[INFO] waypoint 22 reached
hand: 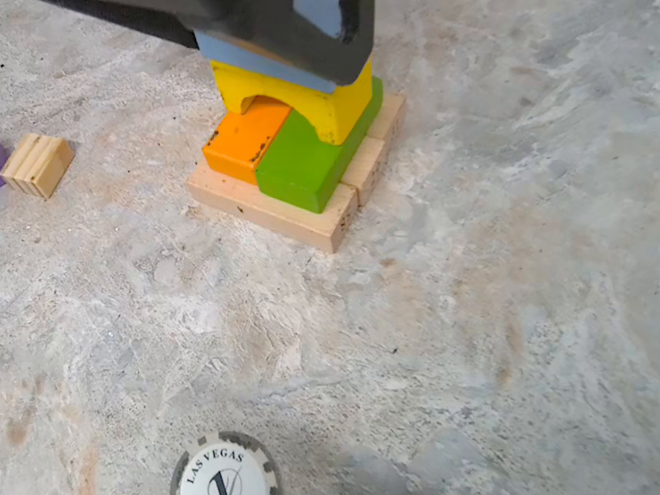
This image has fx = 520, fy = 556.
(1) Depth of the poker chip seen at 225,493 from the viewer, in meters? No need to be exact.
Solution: approx. 0.18 m
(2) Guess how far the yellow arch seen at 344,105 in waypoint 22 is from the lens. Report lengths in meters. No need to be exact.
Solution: approx. 0.21 m
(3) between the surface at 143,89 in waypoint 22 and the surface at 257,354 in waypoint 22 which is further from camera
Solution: the surface at 143,89 in waypoint 22
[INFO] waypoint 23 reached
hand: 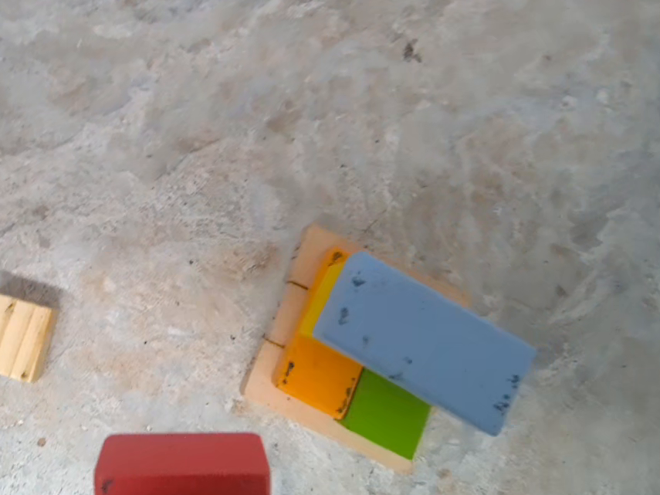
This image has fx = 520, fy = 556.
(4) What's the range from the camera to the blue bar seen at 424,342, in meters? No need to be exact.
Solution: approx. 0.17 m
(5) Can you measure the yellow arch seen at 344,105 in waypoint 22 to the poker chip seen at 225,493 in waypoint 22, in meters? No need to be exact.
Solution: approx. 0.14 m
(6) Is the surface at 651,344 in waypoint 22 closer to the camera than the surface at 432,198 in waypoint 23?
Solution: yep
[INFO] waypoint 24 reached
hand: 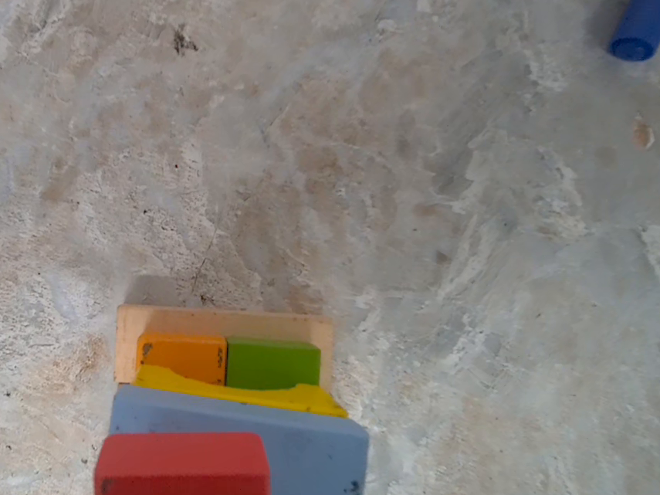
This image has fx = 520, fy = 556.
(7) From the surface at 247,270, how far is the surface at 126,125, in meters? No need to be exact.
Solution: approx. 0.07 m
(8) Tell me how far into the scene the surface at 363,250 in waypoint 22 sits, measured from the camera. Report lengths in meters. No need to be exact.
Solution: approx. 0.23 m
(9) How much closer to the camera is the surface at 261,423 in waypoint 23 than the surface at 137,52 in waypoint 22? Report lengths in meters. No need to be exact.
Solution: 0.08 m
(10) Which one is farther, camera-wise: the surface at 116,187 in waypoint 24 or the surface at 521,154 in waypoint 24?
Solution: the surface at 521,154 in waypoint 24
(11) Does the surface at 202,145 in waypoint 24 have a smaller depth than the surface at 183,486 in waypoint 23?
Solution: nope
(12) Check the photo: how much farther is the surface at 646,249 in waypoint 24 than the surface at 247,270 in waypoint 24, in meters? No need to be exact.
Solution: approx. 0.04 m
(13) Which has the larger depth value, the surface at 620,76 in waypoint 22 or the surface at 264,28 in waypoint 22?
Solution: the surface at 620,76 in waypoint 22
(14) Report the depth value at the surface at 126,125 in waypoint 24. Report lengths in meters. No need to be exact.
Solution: approx. 0.18 m
